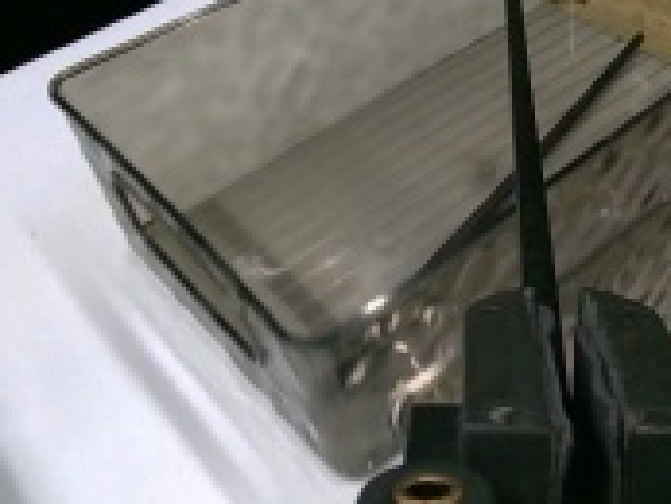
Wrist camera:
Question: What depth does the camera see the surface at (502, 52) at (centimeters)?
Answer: 40.3

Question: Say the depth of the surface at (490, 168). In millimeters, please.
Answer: 349

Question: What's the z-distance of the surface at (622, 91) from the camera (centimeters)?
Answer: 37.0

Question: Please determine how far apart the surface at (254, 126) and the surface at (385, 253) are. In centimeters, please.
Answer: 8.2

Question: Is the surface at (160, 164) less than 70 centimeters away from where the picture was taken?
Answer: Yes.

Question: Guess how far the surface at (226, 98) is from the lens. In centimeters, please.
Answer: 34.9

